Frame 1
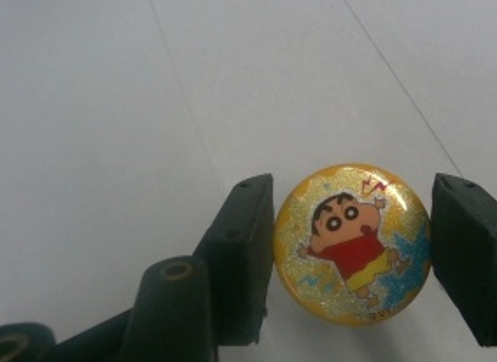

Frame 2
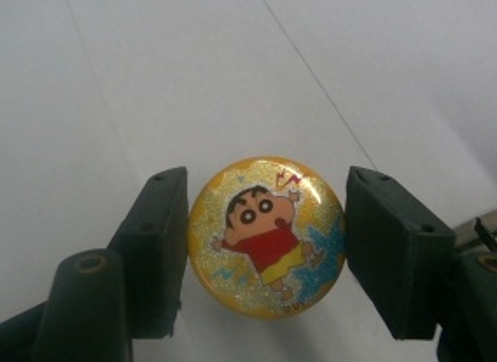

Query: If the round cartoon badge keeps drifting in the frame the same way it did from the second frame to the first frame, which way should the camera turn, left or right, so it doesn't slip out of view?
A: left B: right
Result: B: right
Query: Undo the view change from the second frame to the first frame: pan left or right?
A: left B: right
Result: B: right
